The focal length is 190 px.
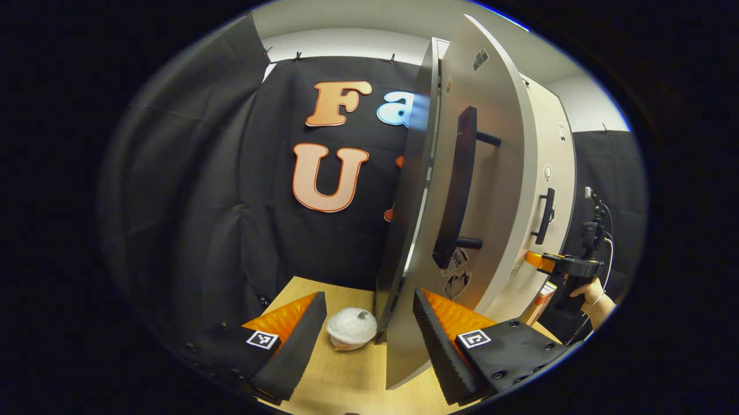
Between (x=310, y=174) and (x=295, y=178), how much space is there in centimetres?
7.0

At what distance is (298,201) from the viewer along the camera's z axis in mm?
782

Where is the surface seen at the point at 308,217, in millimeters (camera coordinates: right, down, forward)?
(-274, 36, 796)

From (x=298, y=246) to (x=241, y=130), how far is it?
68.0 cm

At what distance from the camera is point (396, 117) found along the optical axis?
74.4 cm

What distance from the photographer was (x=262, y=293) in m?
0.74

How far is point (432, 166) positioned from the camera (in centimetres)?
34.3

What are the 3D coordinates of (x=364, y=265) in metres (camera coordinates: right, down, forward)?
(-0.027, 0.299, 0.837)

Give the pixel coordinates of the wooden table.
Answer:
(346,381)

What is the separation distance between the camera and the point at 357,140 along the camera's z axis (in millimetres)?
750

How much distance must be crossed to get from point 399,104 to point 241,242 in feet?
3.40

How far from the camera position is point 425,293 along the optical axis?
0.447 feet

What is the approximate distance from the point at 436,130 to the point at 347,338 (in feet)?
1.94

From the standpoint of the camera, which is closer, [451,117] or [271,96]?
[451,117]

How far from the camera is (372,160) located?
761 millimetres

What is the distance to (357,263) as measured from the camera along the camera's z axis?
836mm

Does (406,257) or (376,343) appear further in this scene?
(376,343)

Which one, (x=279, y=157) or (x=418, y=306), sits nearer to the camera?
(x=418, y=306)
